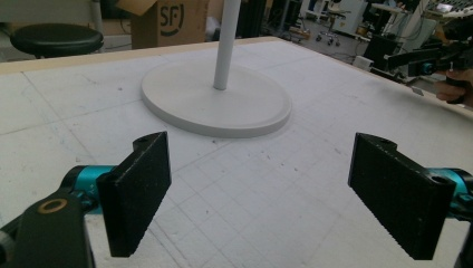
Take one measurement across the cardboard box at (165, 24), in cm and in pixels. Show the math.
Actual size ~ 55.9 cm
Endpoints: (132, 24), (205, 24)
Size in the image = 205 - 132 = 73 px
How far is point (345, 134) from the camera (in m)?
0.321
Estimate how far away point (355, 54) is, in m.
3.575
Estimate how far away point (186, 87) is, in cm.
32.4
